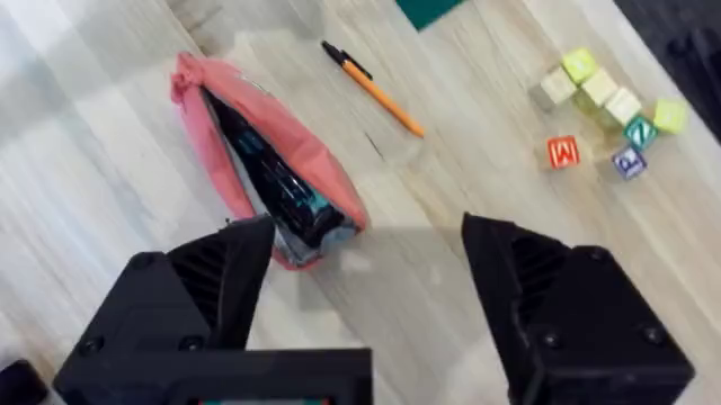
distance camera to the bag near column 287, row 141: 35.1 cm
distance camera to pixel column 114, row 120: 42.5 cm
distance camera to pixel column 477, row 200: 44.2 cm
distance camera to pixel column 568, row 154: 41.8 cm
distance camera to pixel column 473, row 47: 45.0 cm
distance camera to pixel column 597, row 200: 44.9 cm
